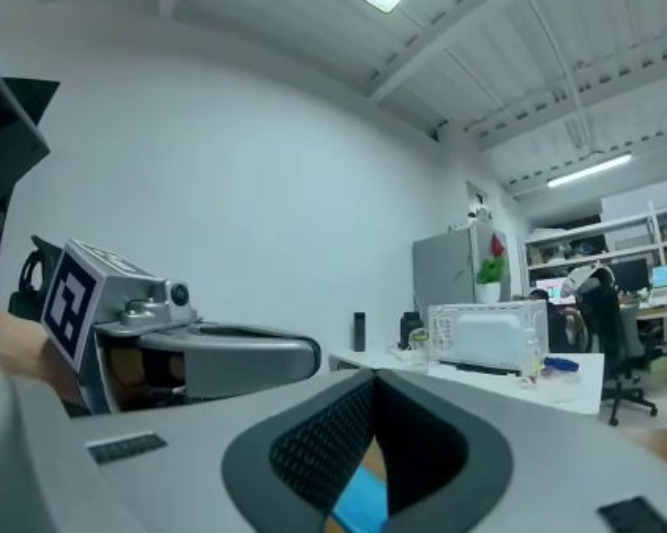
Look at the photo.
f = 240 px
How far off is the spot at <238, 377> from whoever took this picture? Roughly is fine.
13 centimeters
farther from camera: the spot at <207, 287> than the spot at <292, 101>?
No
Measure the spot at <238, 377> to the spot at <292, 101>, straight line. Roughly is fine.
165 centimeters
is the spot at <240, 290> more distant from the lens than the spot at <434, 279>
No
What depth does the camera see the spot at <224, 114> at? Roughly is fine.
113 centimeters
At what distance from the camera does the spot at <442, 229> appear? Roughly is fine.
191 centimeters
Kindly provide the distance between the spot at <207, 287> and the spot at <434, 279>. Roughly is fine.
133 centimeters
Taking depth into account, what's the distance between the spot at <224, 114> and the spot at <240, 290>? Roughly is fine.
95 centimeters
